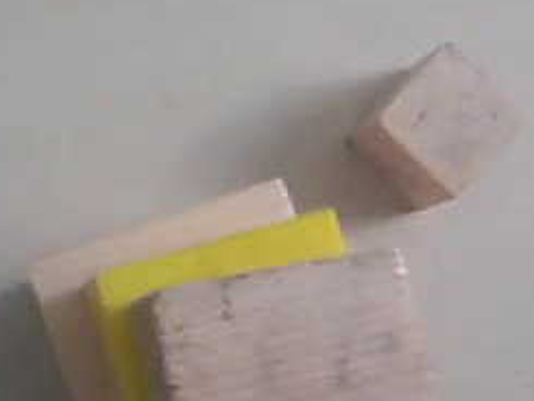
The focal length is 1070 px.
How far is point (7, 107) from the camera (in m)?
0.383
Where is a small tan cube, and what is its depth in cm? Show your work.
Position in the image: (439, 129)
Edge pixels: (389, 180), (486, 79)
Span in the image = √((486 − 389)² + (180 − 79)²) = 140 px
Physical span ≈ 5.0 cm
Depth = focal length × physical span / span in the image = 1070 × 5.0 / 140 = 38.2 cm
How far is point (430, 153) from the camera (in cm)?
36.5
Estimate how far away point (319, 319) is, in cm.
20.0
